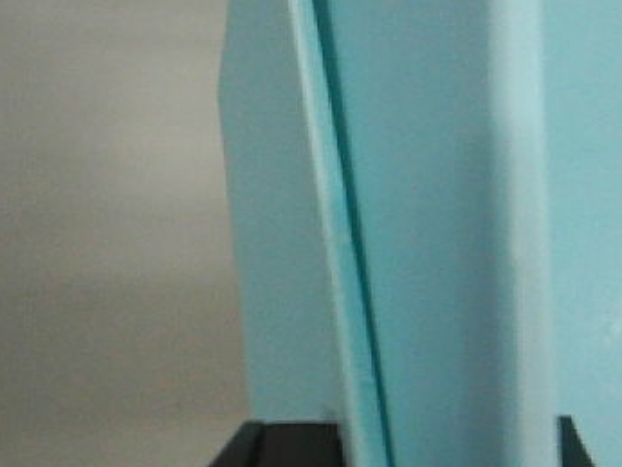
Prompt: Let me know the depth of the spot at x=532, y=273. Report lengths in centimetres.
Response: In camera coordinates, the spot at x=532, y=273 has a depth of 7.1 centimetres.

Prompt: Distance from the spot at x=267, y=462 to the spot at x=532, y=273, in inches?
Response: From the spot at x=532, y=273 to the spot at x=267, y=462 it is 1.6 inches.

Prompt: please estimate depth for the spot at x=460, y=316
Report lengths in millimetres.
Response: The spot at x=460, y=316 appears at a camera distance of 80 millimetres.

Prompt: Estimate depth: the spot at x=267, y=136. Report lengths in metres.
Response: From where the picture was taken, the spot at x=267, y=136 is about 0.163 metres away.

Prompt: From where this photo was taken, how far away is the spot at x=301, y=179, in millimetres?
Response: Seen from the camera, the spot at x=301, y=179 lies at a depth of 127 millimetres.

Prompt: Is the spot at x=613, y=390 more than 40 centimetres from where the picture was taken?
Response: No.

